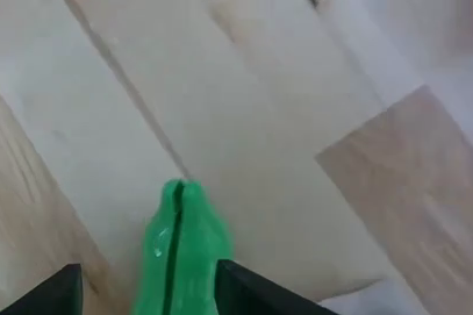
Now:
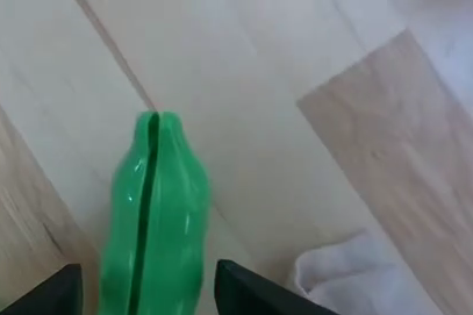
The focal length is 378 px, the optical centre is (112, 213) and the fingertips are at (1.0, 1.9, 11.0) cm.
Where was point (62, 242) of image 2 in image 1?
[98, 285]
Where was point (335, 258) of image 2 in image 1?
[352, 305]
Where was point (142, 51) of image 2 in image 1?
[170, 113]
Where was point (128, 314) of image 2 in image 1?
out of view
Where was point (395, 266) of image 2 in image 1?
out of view
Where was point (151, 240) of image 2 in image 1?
[177, 287]
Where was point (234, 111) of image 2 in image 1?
[254, 165]
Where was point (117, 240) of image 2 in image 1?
[146, 292]
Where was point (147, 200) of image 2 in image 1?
[173, 254]
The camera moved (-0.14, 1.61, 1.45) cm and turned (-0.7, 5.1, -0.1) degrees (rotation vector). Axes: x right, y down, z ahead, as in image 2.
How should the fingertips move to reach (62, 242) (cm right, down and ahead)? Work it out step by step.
Same point in image 1: (98, 285)
Lens distortion: small
Corrected for the turn = (98, 285) rotated by (0.7, -5.1, 0.1) degrees = (64, 281)
Shift in y = 281 − 242 = 39 px
Pixels from centre = 281 − 213 = 68 px
Depth = (focal length × move down − pixels from centre × move ahead) ÷ shift = (378 × 1.61 − 68 × 1.45) ÷ 39 = (608.58 − 98.6) ÷ 39 = 509.98 ÷ 39 = 13.1 cm
Right of the camera = (x − centre x) × depth ÷ focal length = (62 − 112) × 13.1 ÷ 378 = -1.7 cm
Down from the camera = (y − centre y) × depth ÷ focal length = (242 − 213) × 13.1 ÷ 378 = 1.0 cm
From the fingertips = (right, down, depth) − fingertips = (-1.7, 1.0, 13.1) − (1.0, 1.9, 11.0) = (-2.7, -0.9, 2.1) cm
Would closing now pinch that exact spot? no
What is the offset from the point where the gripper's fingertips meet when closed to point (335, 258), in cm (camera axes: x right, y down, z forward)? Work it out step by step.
Same point in image 1: (352, 305)
Lens distortion: small
Corrected for the turn = (352, 305) rotated by (0.7, -5.1, 0.1) degrees = (306, 296)
Shift in y = 296 − 258 = 38 px
Pixels from centre = 296 − 213 = 83 px
Depth = (focal length × move down − pixels from centre × move ahead) ÷ shift = (378 × 1.61 − 83 × 1.45) ÷ 38 = (608.58 − 120.35) ÷ 38 = 488.23 ÷ 38 = 12.8 cm
Right of the camera = (x − centre x) × depth ÷ focal length = (335 − 112) × 12.8 ÷ 378 = 7.6 cm
Down from the camera = (y − centre y) × depth ÷ focal length = (258 − 213) × 12.8 ÷ 378 = 1.5 cm
From the fingertips = (right, down, depth) − fingertips = (7.6, 1.5, 12.8) − (1.0, 1.9, 11.0) = (6.6, -0.4, 1.8) cm
Would closing now pinch that exact spot? no
